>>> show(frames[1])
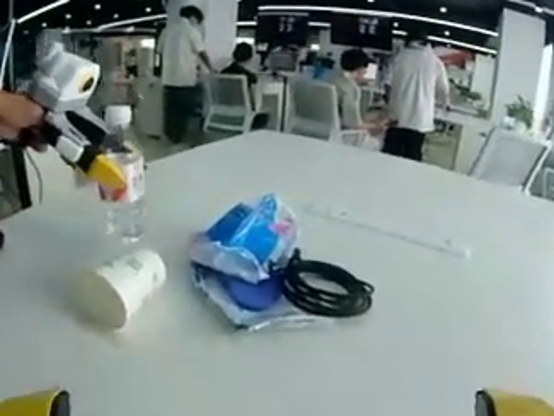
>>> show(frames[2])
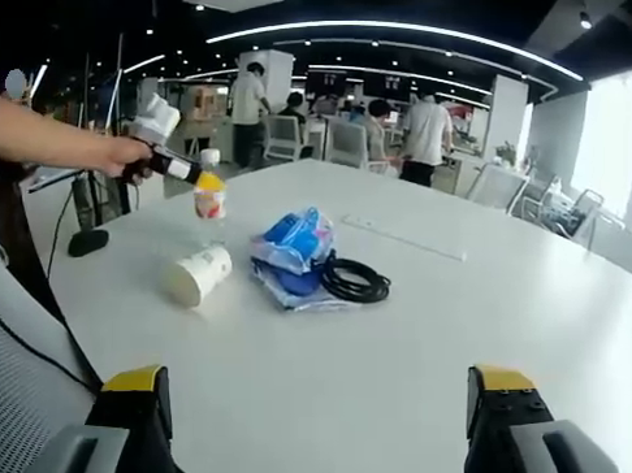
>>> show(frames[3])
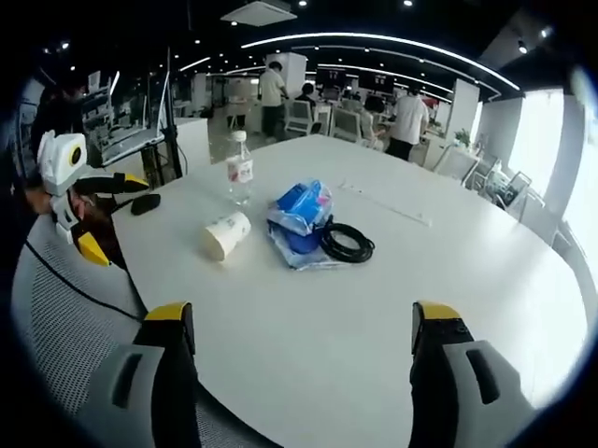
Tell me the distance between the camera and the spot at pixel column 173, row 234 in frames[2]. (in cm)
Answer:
51.3 centimeters
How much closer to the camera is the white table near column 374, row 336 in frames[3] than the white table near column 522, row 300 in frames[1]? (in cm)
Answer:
18.9 centimeters
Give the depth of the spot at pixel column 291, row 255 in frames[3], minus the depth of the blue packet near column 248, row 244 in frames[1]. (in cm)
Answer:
-9.0 centimeters
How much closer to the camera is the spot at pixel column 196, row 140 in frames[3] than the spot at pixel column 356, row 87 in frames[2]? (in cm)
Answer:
137.7 centimeters
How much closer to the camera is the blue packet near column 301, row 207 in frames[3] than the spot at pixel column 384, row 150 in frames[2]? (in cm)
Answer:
211.7 centimeters
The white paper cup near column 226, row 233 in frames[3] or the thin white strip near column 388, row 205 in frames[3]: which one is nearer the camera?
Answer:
the white paper cup
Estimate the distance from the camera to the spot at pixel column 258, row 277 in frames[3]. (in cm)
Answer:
30.6 centimeters
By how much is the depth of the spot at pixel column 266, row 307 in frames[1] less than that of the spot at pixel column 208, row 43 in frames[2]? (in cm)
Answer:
399.8 centimeters
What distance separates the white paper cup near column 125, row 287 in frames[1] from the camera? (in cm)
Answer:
31.9 centimeters
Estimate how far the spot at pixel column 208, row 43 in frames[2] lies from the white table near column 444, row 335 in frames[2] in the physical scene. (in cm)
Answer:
629.8 centimeters
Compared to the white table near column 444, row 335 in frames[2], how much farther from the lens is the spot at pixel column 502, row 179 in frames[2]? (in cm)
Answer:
104.1 centimeters
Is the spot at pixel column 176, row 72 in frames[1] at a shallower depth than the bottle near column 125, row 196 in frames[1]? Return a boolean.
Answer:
false
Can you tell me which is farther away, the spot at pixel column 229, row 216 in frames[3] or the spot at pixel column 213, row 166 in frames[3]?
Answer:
the spot at pixel column 213, row 166 in frames[3]
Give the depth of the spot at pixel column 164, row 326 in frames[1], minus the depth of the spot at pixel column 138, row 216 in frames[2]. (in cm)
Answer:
-22.9 centimeters
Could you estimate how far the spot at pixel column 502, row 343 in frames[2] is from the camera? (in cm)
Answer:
31.5 centimeters
